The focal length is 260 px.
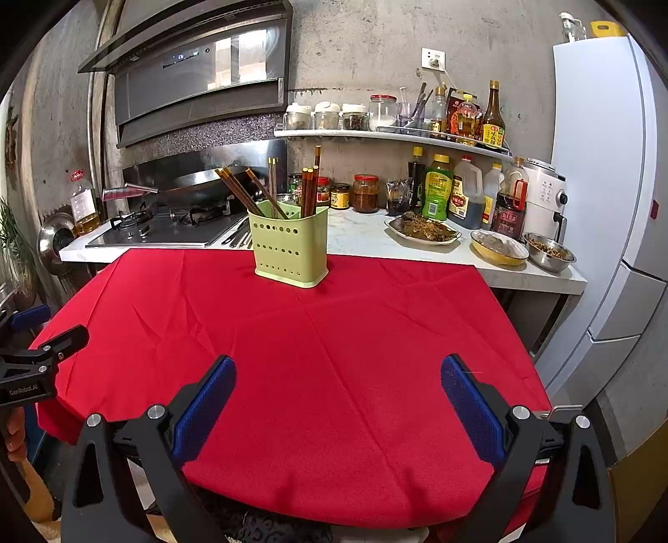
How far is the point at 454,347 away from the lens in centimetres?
34.8

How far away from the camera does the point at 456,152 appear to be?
2.491 feet

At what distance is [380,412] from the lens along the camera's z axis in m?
0.265

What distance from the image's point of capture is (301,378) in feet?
0.997

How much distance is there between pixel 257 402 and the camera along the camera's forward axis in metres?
0.269

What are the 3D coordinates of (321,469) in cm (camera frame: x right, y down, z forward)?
(-1.5, 18.0, 20.6)

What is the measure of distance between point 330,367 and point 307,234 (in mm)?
217

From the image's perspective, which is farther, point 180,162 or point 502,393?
point 180,162

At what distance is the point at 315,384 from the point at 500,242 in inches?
24.83

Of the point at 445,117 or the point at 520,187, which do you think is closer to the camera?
the point at 520,187

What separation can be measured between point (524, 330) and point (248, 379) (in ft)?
3.494

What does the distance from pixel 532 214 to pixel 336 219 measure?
669 mm

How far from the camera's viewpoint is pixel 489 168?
747 mm

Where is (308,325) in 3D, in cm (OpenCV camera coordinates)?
(-4.3, 5.9, 38.6)

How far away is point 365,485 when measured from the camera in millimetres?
191

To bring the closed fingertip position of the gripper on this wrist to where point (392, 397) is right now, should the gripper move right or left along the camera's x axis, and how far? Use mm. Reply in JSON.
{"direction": "right", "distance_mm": 65}

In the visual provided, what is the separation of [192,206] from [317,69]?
0.644m

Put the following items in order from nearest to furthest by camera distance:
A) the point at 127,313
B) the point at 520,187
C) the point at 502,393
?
the point at 502,393
the point at 127,313
the point at 520,187

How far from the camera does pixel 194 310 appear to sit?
40.0 cm

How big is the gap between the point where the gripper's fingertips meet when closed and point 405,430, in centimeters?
18.2

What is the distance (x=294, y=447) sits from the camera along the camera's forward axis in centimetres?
22.5

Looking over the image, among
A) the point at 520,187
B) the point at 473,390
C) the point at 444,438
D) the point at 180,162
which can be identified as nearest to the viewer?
the point at 473,390

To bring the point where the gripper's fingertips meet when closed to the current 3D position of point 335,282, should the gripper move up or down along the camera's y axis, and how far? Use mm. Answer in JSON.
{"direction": "up", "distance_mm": 43}

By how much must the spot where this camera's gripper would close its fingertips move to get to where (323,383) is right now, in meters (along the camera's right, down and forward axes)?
(-0.017, 0.082, 0.169)

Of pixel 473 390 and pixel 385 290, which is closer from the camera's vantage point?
pixel 473 390

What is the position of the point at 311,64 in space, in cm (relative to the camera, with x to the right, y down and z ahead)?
(-9.0, -78.1, 65.7)

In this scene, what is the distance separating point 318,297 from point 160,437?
0.395 meters
